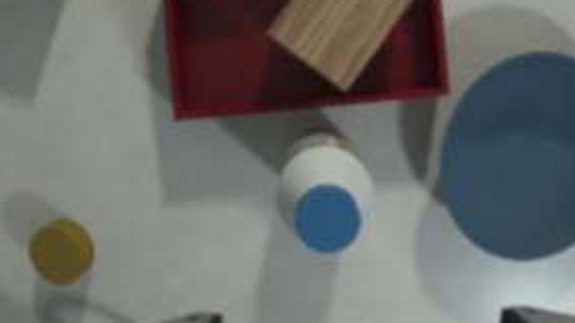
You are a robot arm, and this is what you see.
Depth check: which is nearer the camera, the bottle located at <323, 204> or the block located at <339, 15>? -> Comparing the bottle located at <323, 204> and the block located at <339, 15>, the smaller distance from the camera belongs to the bottle.
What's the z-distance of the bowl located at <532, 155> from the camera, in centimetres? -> The range from the camera to the bowl located at <532, 155> is 34.9 cm.
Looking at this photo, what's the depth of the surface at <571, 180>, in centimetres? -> The surface at <571, 180> has a depth from the camera of 34.9 cm.
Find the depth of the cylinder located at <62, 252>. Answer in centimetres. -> Along the camera's viewing axis, the cylinder located at <62, 252> is 35.7 cm out.
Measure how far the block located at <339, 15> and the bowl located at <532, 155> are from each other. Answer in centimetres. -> The distance from the block located at <339, 15> to the bowl located at <532, 155> is 18.3 cm.
